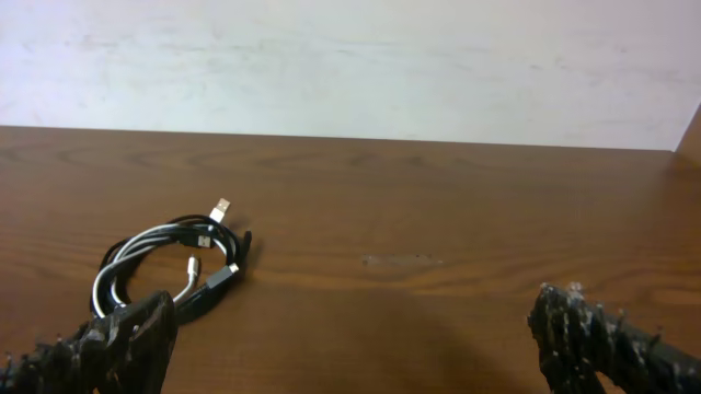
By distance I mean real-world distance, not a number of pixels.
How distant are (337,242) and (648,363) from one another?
1.080 feet

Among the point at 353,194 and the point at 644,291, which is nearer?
the point at 644,291

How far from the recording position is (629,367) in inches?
2.46

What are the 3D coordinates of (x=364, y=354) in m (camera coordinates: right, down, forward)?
(0.013, 0.121, 0.270)

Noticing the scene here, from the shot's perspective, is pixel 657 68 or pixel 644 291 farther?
pixel 657 68

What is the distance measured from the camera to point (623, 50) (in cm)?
53.4

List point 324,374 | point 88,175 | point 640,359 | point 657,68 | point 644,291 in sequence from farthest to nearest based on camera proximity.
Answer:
point 657,68 > point 88,175 > point 644,291 > point 324,374 > point 640,359

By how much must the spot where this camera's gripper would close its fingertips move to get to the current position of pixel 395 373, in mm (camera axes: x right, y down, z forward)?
(36, 95, 162)

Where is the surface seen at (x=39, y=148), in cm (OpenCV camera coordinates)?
(-48.2, -7.4, 55.1)

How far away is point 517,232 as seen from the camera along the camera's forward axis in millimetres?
403

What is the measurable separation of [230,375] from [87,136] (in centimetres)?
54.7

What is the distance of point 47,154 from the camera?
534mm

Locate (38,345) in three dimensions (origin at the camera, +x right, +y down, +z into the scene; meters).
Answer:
(-0.234, 0.114, 0.267)

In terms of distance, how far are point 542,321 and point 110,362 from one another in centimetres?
9.8

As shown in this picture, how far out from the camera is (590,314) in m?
0.073

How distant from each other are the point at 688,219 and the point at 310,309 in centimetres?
47.4

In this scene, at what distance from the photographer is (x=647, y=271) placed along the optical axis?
1.161 feet

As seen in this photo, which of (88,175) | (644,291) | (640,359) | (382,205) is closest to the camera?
(640,359)

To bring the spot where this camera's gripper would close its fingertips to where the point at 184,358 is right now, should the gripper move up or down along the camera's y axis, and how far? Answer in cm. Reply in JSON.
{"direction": "down", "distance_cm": 8.7}

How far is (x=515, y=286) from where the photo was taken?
33.3 centimetres

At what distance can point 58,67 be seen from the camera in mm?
570

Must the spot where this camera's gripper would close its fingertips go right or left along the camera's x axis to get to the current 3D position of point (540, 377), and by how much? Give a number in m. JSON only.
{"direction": "right", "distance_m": 0.141}

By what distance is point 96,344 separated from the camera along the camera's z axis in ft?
0.222

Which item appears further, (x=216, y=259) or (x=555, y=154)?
(x=555, y=154)

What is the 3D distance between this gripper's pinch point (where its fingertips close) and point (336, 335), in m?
0.204

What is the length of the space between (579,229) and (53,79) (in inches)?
31.82

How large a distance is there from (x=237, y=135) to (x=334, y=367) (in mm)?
460
